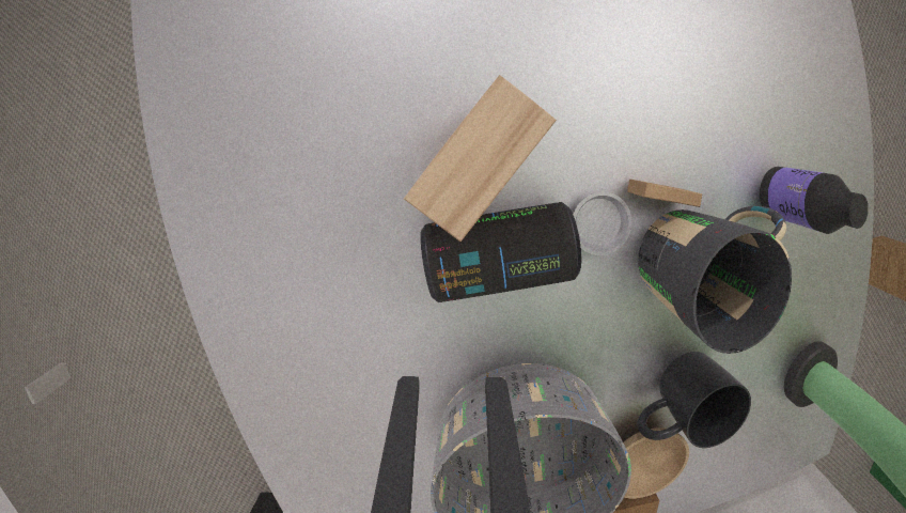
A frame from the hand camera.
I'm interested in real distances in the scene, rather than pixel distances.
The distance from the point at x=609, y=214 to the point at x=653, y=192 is 5.2 cm.
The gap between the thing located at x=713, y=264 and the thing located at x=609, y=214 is 2.1 cm.
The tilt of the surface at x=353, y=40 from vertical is 90°.
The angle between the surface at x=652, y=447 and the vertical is 89°.
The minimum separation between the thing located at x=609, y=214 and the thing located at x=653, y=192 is 1.1 cm.
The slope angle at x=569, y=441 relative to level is 0°.
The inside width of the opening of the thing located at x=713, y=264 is 9.5 cm.
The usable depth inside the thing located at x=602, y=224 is 1.0 cm.
